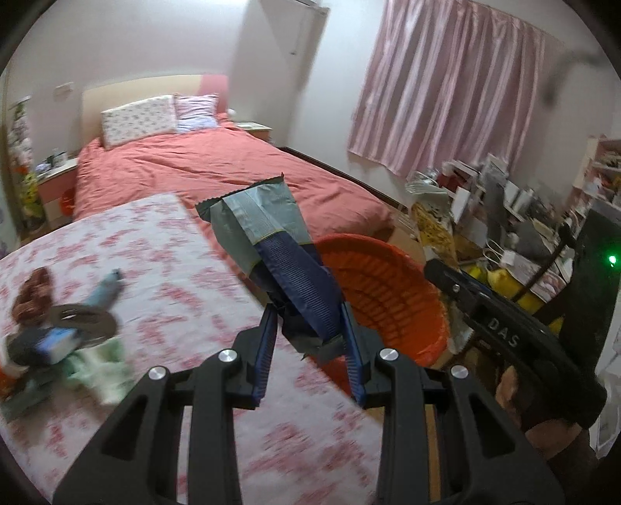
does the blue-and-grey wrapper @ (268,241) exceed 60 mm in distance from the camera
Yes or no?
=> yes
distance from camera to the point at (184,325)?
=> 222 mm
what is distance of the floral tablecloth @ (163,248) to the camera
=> 298 mm
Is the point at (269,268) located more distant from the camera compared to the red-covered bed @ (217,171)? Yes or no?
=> no
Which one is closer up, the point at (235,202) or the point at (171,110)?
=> the point at (235,202)
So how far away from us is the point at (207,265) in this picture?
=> 296 mm
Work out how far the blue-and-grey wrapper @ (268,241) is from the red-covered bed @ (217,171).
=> 1242 mm
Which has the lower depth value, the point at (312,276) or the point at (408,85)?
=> the point at (312,276)
